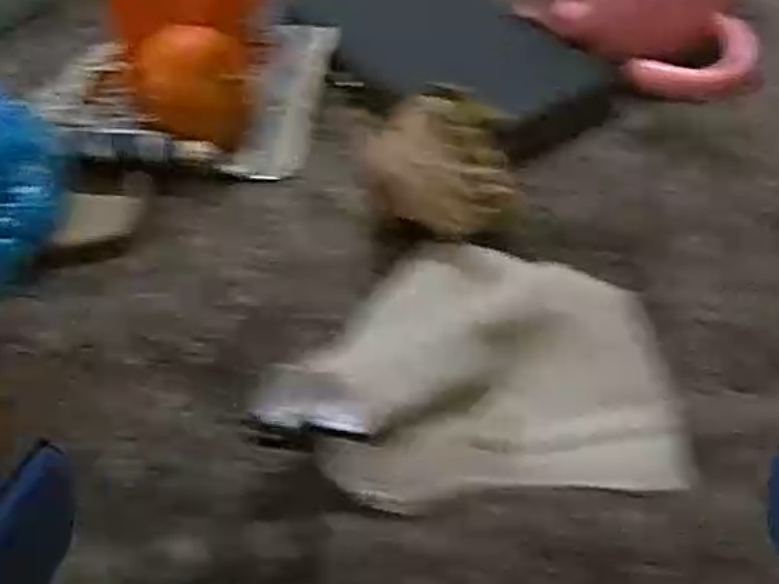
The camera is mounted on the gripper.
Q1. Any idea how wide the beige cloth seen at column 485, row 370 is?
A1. roughly 93 mm

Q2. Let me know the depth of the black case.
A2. roughly 352 mm

